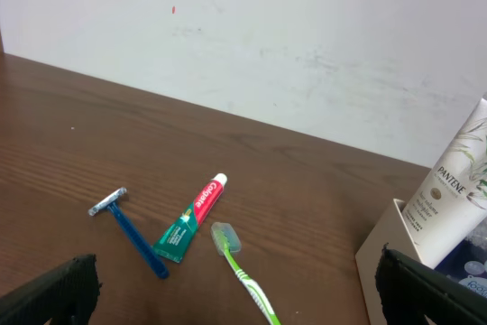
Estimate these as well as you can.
(1) From the camera's view, would pushing the green toothbrush at (246, 280) on its left side make it slide toward the white Pantene tube at (464, 184)? Format: JSON
Solution: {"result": "yes"}
(2) When packing items in order from the camera's right side to its left side, would the gripper be packed before the blue razor at (133, 232)? Format: JSON
Solution: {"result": "yes"}
(3) If a laser pointer's dot moved from the white Pantene tube at (464, 184) to the green toothbrush at (246, 280) on a screen displaying this picture, would it travel right or left? Format: JSON
Solution: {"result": "left"}
(4) In OpenGL-style texture coordinates with v = 0 at the bottom of the image, which has the greater v, the green toothbrush at (246, 280) or the white Pantene tube at (464, 184)? Format: JSON
Solution: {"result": "the white Pantene tube"}
(5) Viewing this photo on a small screen that starts at the top and scrolls down, which of the green toothbrush at (246, 280) or the toothpaste tube at (192, 219) comes into view first? Format: JSON
Solution: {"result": "the toothpaste tube"}
(6) A hand reaching in from which edge of the photo is less likely to knock the blue razor at (133, 232), left or right? Format: JSON
Solution: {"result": "right"}
